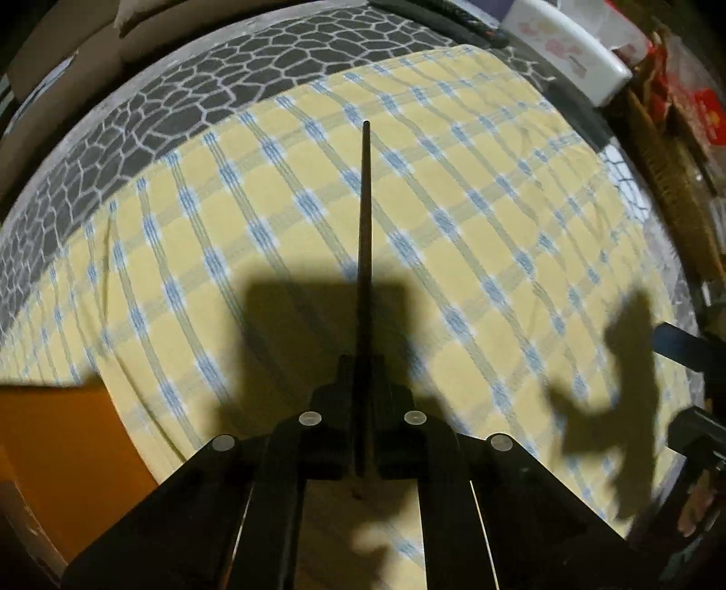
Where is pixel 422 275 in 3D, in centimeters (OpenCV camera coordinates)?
(3.1, -0.9, 13.8)

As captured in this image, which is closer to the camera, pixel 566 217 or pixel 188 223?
pixel 188 223

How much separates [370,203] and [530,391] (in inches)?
5.38

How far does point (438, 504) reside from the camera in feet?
0.154

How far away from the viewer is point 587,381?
0.433 feet

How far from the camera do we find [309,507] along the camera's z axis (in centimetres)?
10.8

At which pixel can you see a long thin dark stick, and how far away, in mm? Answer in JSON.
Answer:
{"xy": [365, 226], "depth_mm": 141}

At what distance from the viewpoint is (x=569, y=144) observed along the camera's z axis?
174 mm

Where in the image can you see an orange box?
(59, 445)

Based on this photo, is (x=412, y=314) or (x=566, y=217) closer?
(x=412, y=314)

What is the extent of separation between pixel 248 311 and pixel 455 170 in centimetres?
14.3

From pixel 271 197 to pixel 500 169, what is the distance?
14.6 cm

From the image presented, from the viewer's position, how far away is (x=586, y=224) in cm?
15.7

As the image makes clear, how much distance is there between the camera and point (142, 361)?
0.114 metres

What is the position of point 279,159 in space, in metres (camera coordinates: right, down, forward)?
(-0.048, -0.077, 0.146)

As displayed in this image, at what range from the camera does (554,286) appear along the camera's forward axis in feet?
0.469

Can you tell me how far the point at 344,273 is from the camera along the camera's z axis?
0.135 metres

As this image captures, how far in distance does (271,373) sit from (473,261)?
118 mm

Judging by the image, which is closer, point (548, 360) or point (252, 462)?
point (252, 462)

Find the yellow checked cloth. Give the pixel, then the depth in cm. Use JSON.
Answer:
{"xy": [453, 204], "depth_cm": 14.8}
